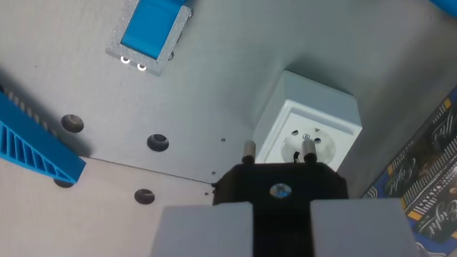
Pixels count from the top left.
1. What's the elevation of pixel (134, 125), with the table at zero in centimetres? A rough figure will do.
0 centimeters
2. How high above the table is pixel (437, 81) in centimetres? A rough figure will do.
0 centimeters
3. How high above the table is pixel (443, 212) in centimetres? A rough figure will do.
6 centimeters
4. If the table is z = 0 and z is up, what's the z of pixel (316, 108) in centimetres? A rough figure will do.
4 centimeters
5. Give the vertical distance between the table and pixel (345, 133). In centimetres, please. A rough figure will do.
5 centimeters
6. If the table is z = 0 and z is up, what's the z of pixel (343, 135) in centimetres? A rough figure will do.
5 centimeters
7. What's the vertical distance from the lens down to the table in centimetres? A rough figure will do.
35 centimeters
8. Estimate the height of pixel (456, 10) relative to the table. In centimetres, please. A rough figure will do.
2 centimeters
